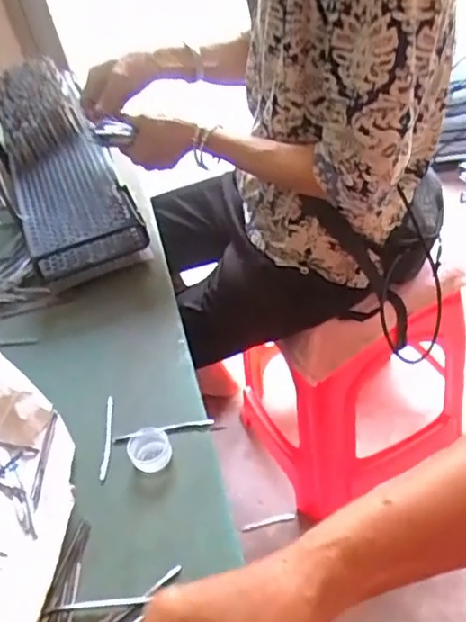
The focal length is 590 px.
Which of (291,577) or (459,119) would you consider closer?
(291,577)

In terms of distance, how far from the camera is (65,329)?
0.76m

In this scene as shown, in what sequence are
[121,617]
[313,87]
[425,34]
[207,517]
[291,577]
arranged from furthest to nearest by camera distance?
[313,87] → [425,34] → [207,517] → [121,617] → [291,577]

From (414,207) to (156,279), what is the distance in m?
0.39

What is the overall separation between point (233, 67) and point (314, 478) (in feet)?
2.35

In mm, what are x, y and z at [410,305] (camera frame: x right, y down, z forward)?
(275, -8, 900)

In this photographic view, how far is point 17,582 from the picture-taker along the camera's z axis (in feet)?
1.62

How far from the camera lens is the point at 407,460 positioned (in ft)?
3.45

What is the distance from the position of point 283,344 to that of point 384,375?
506 mm

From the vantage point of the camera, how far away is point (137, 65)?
87.9 centimetres

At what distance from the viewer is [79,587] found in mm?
485

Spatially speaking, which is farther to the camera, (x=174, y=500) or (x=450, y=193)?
(x=450, y=193)

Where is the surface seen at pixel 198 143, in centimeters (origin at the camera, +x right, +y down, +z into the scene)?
(-4.4, -21.2, 76.8)

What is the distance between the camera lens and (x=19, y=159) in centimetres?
93.2

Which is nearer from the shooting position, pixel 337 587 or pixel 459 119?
pixel 337 587

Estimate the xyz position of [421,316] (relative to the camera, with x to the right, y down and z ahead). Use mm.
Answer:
(297, 9, 916)

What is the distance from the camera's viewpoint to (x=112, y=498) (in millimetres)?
554

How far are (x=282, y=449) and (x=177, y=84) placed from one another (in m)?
0.66

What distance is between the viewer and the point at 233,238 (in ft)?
3.12

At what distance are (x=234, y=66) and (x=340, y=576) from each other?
33.67 inches

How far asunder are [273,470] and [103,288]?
0.63 metres

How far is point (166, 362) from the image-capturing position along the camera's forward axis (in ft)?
2.29

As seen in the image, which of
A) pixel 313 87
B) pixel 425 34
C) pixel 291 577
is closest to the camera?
pixel 291 577
